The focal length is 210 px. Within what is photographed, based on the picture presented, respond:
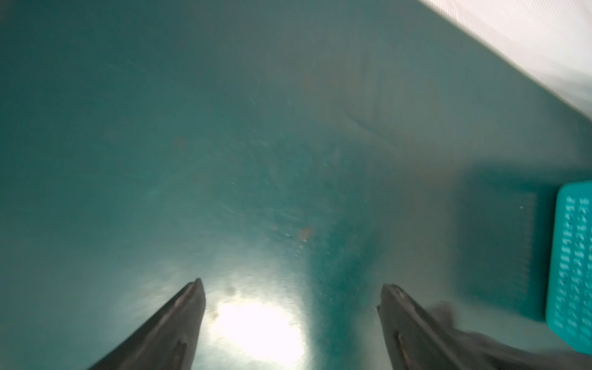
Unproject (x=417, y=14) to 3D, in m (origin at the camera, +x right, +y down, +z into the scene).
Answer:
(0.148, -0.188, 0.247)

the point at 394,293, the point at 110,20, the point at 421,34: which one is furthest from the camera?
the point at 421,34

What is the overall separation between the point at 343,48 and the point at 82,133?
0.278 m

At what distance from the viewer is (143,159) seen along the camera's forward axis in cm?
20.5

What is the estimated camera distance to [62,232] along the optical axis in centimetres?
19.6

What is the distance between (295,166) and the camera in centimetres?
23.0

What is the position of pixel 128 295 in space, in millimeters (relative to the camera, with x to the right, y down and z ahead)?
(-166, 106, 207)

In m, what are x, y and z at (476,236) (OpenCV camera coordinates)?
(0.242, 0.068, 0.274)

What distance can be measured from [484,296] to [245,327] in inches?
12.31

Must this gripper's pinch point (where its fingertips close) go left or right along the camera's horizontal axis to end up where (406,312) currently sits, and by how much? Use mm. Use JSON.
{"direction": "right", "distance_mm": 42}

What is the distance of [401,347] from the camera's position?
0.079m

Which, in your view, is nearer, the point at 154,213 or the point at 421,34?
the point at 154,213

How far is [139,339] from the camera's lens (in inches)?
2.45

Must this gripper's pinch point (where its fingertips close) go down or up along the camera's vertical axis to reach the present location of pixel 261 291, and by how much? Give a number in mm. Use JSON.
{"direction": "down", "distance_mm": 63}

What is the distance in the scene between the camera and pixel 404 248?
0.256 metres

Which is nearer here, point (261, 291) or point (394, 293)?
point (394, 293)

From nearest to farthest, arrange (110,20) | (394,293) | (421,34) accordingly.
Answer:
(394,293) → (110,20) → (421,34)

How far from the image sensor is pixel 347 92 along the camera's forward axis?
237mm

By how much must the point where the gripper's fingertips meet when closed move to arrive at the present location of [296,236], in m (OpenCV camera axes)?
(0.002, 0.008, 0.138)

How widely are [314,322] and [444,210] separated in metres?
0.208

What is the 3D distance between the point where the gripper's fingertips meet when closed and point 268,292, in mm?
152

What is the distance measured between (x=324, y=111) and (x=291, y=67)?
0.056 meters

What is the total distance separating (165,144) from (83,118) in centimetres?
7.5

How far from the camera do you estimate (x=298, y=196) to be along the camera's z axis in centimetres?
23.2

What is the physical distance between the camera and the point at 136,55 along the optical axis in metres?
0.202

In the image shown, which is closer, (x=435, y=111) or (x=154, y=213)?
(x=154, y=213)

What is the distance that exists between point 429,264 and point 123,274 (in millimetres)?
347
